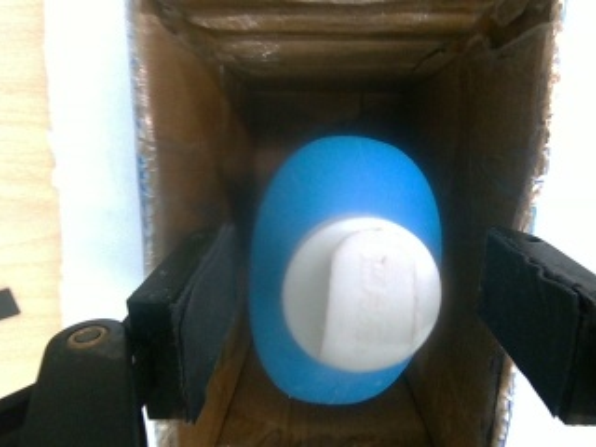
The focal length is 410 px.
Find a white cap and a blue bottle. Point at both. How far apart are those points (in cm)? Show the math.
White cap: at (362, 287), depth ~ 7.4 cm
Blue bottle: at (345, 196), depth ~ 9.9 cm
Gap across the image ~ 1.8 cm
Depth gap = 9.9 - 7.4 = 2.5 cm
Straight-line distance = sqrt(gap across the image**2 + depth gap**2) = sqrt(1.8**2 + 2.5**2) = 3.1 cm
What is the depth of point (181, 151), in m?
0.121
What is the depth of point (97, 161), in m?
0.268
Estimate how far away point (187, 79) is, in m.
0.126
